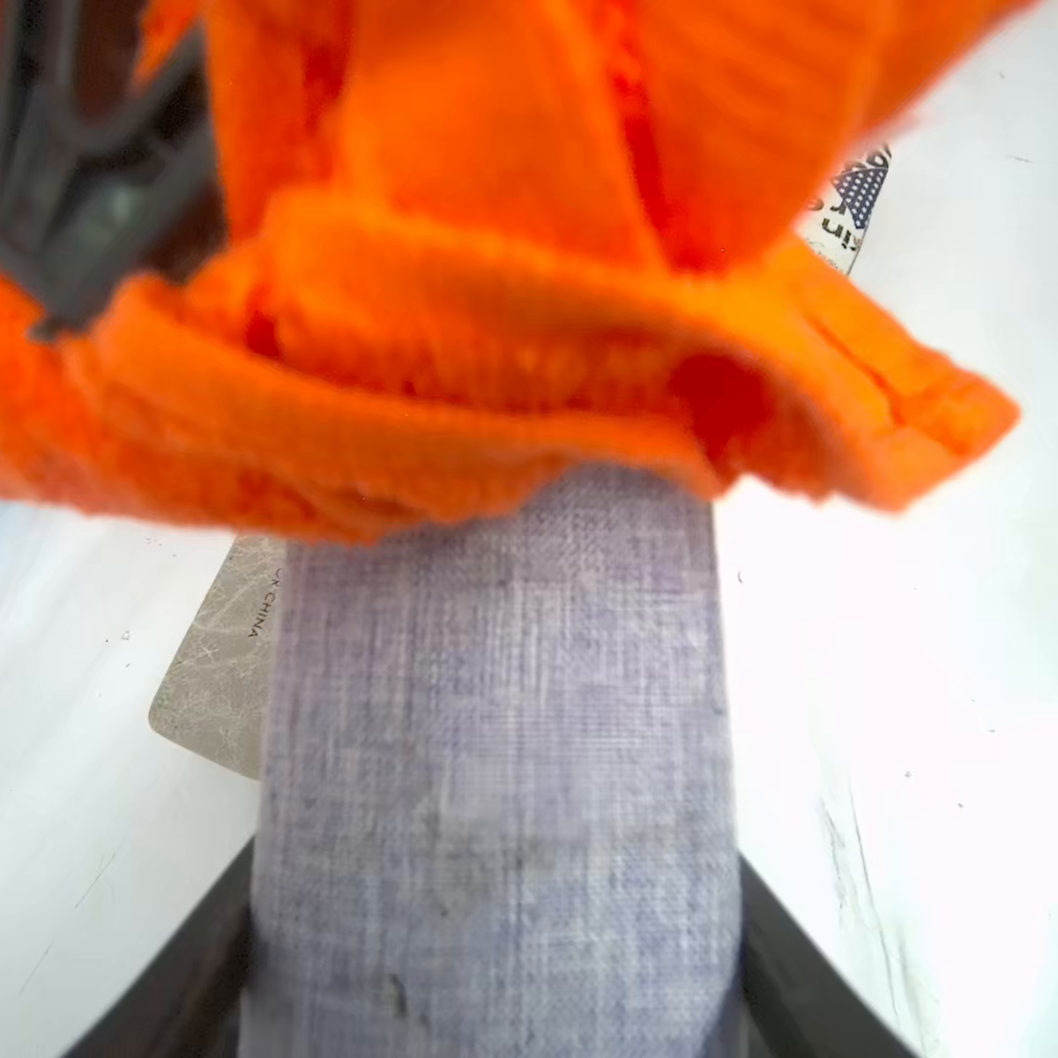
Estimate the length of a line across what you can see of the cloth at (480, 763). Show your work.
Physical size ~ 5.4 cm
Opposite edges: (264, 763), (729, 763)
Size in pixels = 729 - 264 = 465 px
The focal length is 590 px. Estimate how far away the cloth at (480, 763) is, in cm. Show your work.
Depth = focal length * physical size / size in pixels = 590 * 5.4 / 465 = 6.9 cm
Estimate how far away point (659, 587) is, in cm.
7.0
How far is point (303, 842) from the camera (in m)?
0.07
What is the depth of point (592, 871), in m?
0.06
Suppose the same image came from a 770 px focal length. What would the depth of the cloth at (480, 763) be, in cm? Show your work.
Depth = focal length * physical size / size in pixels = 770 * 5.4 / 465 = 8.9 cm
